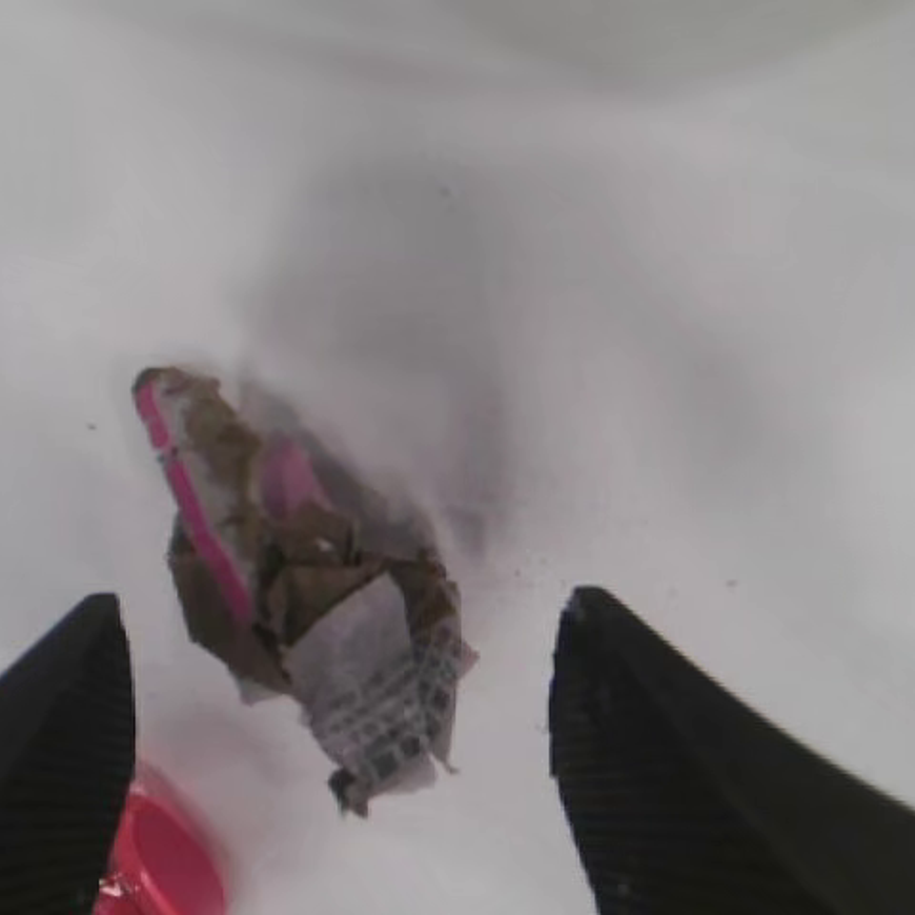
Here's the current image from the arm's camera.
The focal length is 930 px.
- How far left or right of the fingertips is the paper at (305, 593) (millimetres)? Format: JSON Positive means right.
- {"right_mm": -4}
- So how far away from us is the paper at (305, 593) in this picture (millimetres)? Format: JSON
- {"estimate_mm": 118}
